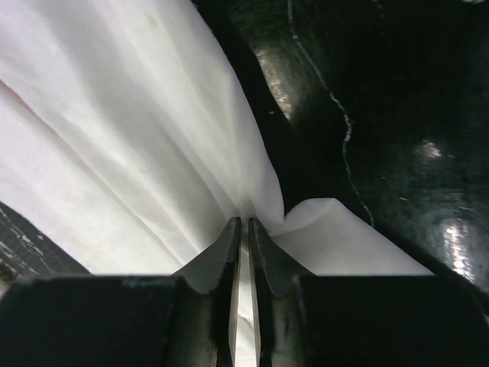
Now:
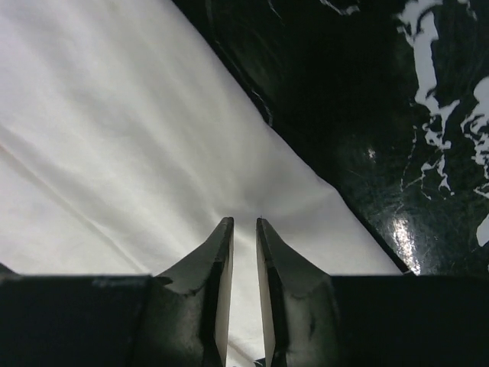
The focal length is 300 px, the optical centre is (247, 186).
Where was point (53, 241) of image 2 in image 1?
[103, 231]
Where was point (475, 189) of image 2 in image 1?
out of view
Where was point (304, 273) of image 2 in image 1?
on the gripper
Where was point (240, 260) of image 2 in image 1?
hidden
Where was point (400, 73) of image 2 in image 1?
moved
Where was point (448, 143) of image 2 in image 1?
out of view
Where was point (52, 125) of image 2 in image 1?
[107, 119]
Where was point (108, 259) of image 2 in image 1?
[154, 256]
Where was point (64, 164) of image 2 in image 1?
[117, 159]
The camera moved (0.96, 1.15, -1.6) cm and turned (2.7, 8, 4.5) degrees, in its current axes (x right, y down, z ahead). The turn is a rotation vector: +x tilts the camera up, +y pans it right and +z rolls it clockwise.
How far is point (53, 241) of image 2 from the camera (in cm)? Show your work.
Same point in image 1: (103, 231)
Lens distortion: small
Corrected for the turn = (103, 231) rotated by (-2.7, -8, -4.5) degrees = (51, 264)
Disparity in y = 264 - 241 = 23 px
Pixels from centre = 264 - 186 = 78 px
Depth = (focal length * move down - pixels from centre * move ahead) / disparity = (300 * 1.15 - 78 * (-1.6)) / 23 = (345 - (-124.8)) / 23 = 469.8 / 23 = 20.4 cm
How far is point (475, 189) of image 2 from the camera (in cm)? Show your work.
Same point in image 1: out of view, so can't triangulate
Depth by eye ~ 12.4 cm
